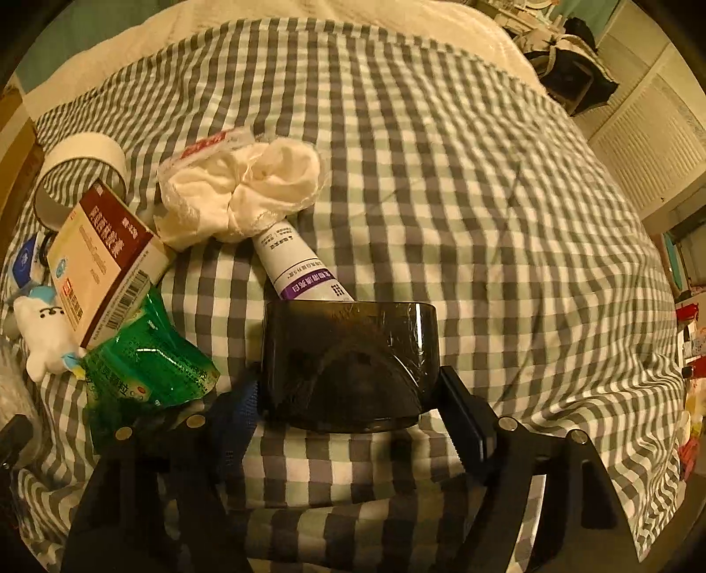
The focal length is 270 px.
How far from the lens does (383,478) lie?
97 mm

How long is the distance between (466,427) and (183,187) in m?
0.15

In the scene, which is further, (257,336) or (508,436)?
(257,336)

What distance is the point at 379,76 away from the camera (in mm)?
178

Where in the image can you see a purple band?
[307, 284]

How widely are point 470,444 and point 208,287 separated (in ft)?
0.45

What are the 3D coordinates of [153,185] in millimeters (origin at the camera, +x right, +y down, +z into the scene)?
(-140, -77, 143)

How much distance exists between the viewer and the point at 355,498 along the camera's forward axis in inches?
3.42

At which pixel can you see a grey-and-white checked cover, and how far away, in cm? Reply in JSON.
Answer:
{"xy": [441, 176], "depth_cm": 15.2}

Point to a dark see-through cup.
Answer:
[349, 362]

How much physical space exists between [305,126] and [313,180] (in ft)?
0.23

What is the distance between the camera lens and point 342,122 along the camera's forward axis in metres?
0.16

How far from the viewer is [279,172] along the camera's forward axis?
0.380 ft

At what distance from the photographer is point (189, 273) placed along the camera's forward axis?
0.426ft

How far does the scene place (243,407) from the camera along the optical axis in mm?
81

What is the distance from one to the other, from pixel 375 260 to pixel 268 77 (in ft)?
0.61

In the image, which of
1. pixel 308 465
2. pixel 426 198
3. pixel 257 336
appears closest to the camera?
pixel 308 465

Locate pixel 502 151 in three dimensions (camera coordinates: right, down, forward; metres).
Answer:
(0.117, -0.112, 0.166)

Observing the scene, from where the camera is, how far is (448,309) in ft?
0.45

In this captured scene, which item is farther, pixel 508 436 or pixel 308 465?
pixel 308 465
